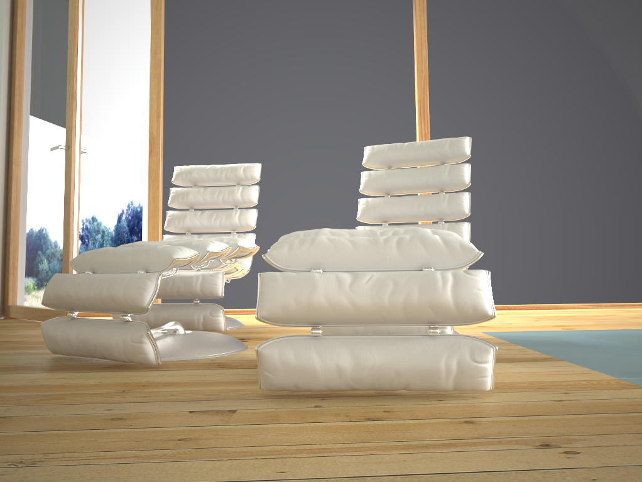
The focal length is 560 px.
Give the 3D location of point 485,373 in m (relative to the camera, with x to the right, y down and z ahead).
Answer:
(0.38, 0.31, 1.30)

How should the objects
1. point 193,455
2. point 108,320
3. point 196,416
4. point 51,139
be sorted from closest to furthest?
1. point 193,455
2. point 196,416
3. point 108,320
4. point 51,139

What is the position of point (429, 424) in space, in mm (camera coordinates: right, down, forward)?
(215, 361, 1108)

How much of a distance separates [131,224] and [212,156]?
26.8 meters

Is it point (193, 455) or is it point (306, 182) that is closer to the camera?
point (193, 455)

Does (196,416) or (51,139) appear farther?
(51,139)

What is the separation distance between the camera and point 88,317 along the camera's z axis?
373 cm

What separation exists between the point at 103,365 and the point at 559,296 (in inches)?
126

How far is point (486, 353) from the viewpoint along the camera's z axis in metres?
1.29

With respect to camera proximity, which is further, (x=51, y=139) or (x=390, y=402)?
(x=51, y=139)

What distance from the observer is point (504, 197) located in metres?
3.97

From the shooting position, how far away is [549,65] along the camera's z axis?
403 cm

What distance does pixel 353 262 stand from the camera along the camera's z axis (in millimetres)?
1436

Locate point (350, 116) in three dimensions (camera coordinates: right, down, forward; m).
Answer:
(0.21, -0.88, 3.93)

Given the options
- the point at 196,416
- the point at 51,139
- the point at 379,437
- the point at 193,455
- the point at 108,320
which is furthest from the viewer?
the point at 51,139

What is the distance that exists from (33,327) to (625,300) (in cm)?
386

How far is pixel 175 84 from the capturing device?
12.7ft

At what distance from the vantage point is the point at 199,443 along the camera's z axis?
1006 mm

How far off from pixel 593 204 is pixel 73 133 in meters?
3.49

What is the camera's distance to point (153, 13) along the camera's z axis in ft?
12.7

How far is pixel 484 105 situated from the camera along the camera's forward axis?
3.99 meters

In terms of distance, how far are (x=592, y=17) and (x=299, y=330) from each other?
10.6 ft

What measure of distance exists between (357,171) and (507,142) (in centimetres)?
111
